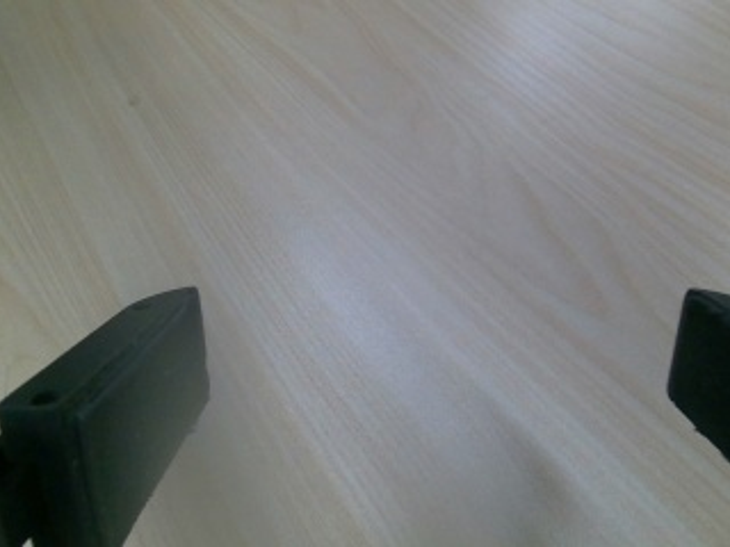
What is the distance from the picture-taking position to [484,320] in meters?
0.166

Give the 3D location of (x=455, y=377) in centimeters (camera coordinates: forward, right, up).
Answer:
(15.7, 2.9, -3.3)

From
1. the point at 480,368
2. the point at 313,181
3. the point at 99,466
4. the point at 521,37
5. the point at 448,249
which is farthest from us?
the point at 521,37

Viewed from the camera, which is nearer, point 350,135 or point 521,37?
point 350,135

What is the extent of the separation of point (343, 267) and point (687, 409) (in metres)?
0.119

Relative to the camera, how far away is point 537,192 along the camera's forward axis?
191 millimetres

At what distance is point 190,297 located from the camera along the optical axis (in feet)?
0.302

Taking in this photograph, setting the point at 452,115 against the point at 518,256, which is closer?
the point at 518,256

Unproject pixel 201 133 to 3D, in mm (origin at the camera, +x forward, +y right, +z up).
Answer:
(222, -71, 62)

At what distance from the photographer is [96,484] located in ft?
0.212

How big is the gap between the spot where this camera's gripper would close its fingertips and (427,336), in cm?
5.6

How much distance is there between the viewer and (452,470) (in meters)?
0.143

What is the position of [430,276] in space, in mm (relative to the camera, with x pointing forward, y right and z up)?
(176, 23, -1)

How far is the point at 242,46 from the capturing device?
251mm

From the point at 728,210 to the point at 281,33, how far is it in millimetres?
219

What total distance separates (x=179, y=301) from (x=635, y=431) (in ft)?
0.436

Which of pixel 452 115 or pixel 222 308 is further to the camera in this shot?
pixel 452 115

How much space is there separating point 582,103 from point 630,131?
24 mm

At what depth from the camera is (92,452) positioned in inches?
2.52

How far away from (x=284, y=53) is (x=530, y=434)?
207mm

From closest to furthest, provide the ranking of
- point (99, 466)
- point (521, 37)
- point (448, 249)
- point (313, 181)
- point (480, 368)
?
1. point (99, 466)
2. point (480, 368)
3. point (448, 249)
4. point (313, 181)
5. point (521, 37)

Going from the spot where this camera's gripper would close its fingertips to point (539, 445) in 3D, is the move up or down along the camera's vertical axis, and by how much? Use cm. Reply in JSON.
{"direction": "down", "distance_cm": 4.5}

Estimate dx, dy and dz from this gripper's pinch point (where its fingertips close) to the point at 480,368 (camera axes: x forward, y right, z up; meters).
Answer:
(0.046, 0.022, -0.024)

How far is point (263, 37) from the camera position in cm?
25.4

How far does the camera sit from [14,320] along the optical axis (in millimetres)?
182

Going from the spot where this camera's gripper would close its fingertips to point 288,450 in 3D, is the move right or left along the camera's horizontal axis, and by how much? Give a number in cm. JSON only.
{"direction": "left", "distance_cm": 3.8}
